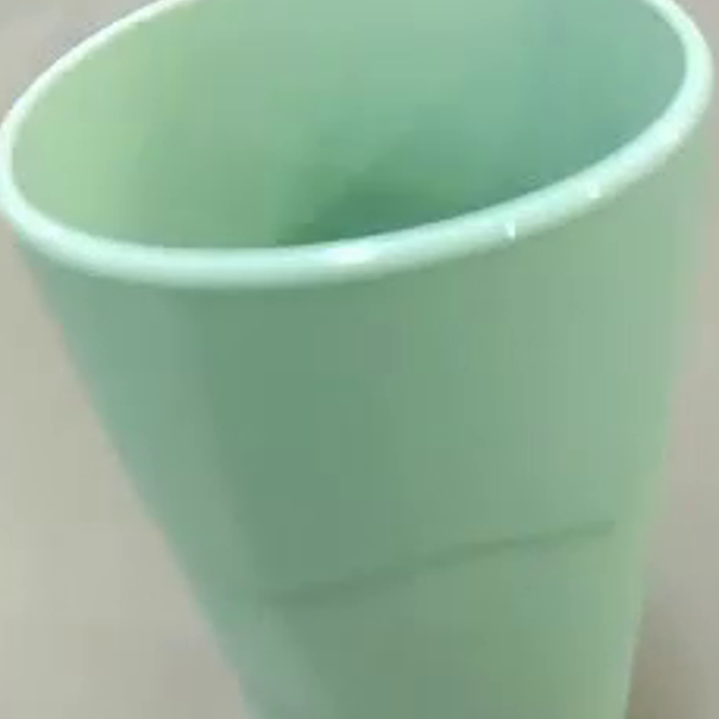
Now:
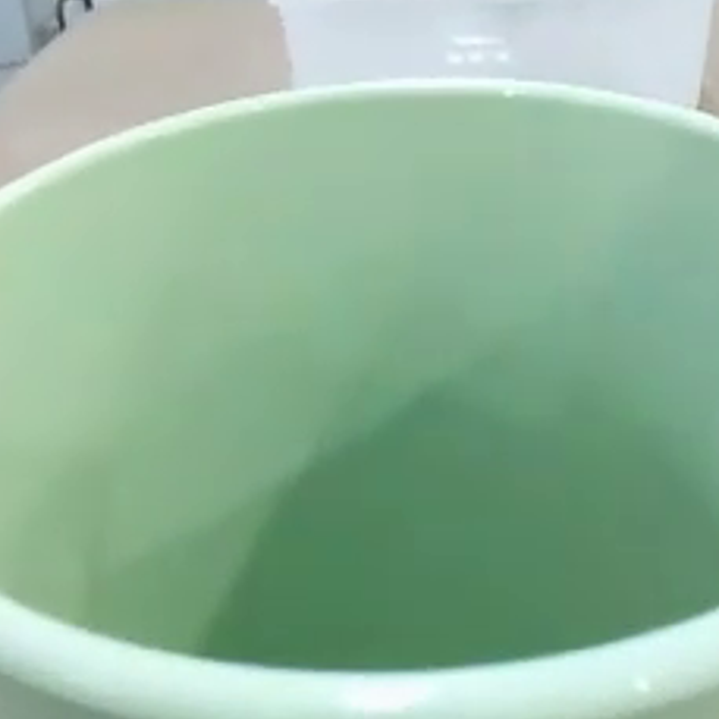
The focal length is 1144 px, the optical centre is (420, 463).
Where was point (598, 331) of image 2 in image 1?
[524, 80]
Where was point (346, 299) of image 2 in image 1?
[348, 80]
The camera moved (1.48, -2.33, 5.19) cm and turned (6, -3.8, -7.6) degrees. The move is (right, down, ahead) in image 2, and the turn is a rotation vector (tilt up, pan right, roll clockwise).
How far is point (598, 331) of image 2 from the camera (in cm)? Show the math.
Match in image 1: (524, 80)
Lens distortion: too large to triangulate
Estimated depth ≈ 11.8 cm
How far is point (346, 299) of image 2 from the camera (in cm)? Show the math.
Match in image 1: (348, 80)
Lens distortion: too large to triangulate
Estimated depth ≈ 12.1 cm
